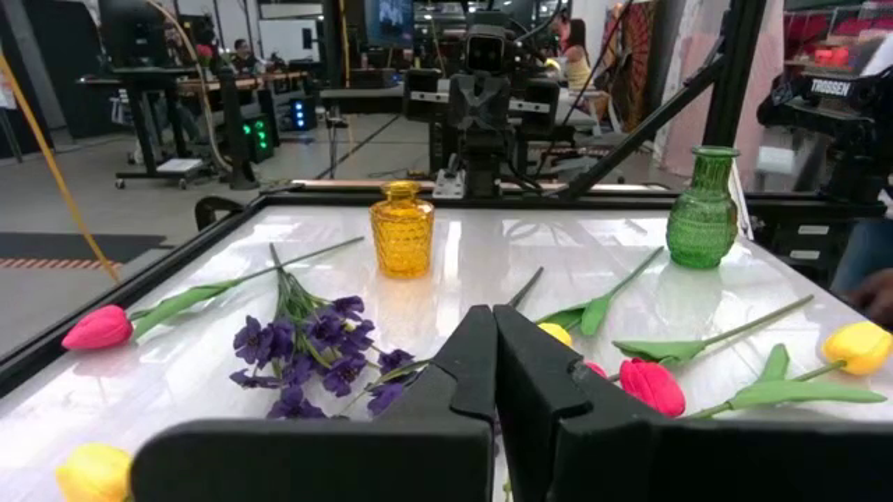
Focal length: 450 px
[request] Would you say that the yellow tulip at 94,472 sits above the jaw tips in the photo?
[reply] no
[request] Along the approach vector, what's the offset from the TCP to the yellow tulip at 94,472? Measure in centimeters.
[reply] 8.4
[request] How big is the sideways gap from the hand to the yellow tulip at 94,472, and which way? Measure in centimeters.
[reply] left 19.7
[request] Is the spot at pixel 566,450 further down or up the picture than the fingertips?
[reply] down
